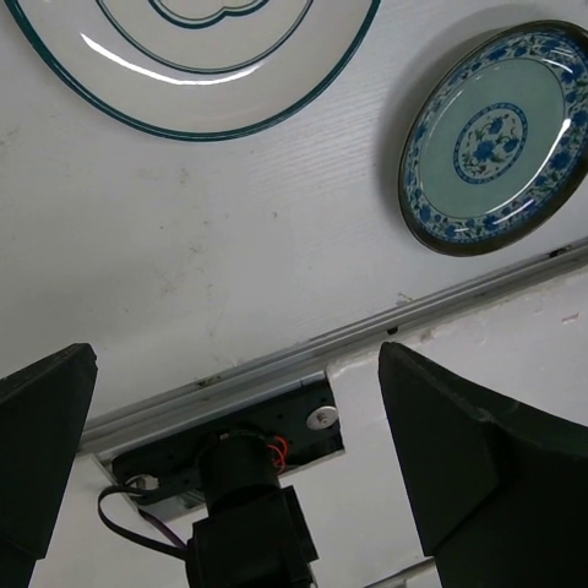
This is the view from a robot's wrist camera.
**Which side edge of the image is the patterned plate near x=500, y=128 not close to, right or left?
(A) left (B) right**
A

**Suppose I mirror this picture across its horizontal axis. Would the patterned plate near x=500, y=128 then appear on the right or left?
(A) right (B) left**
A

